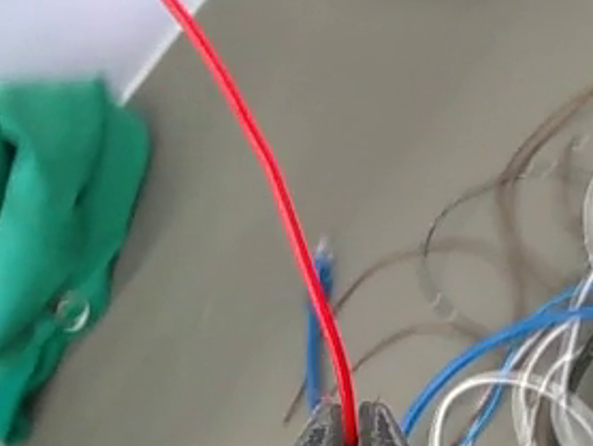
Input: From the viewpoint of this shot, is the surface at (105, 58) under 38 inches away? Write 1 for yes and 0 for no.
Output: 1
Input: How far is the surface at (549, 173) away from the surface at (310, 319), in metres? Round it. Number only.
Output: 0.16
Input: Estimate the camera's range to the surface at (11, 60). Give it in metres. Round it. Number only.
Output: 0.70
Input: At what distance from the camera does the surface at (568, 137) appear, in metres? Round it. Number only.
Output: 0.46
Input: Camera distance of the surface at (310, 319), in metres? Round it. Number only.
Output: 0.50
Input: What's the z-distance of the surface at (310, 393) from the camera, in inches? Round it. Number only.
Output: 19
